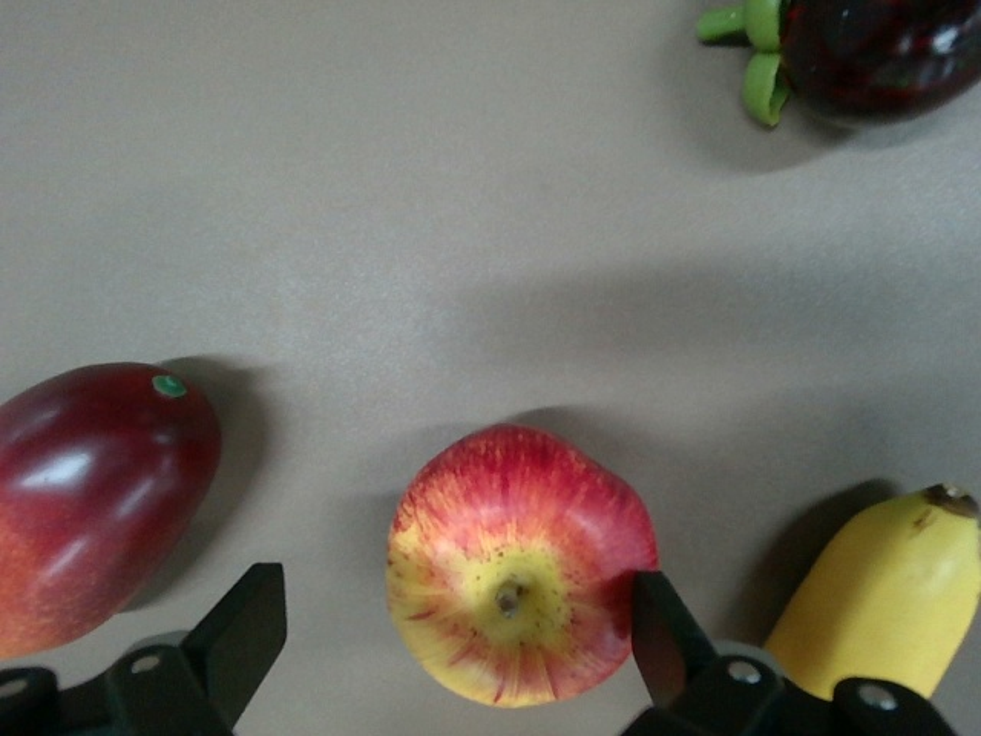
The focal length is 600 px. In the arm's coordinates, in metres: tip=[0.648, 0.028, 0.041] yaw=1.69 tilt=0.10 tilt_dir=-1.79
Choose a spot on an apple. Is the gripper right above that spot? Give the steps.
Apple: at (518, 568)
Spot straight below the gripper: (458, 599)
Gap right in the image ≈ 0.018 m
Gap up in the image ≈ 0.016 m
Image right, in the arm's axes = (cos(yaw), sin(yaw)) = (cos(1.69), sin(1.69)) = (-0.119, 0.993)
Image up, in the arm's axes = (-sin(yaw), cos(yaw)) = (-0.993, -0.119)
Move = gap right × image right + gap up × image up = 0.018 × (-0.119, 0.993) + 0.016 × (-0.993, -0.119) = (-0.018, 0.016) m
Goal = tip + move = (0.648, 0.028) + (-0.018, 0.016) = (0.630, 0.044) m
Distance to move = √((-0.018)² + 0.016²) = 0.024 m
Lined up (within 0.02 m)? 0.024 ≥ 0.02, so no
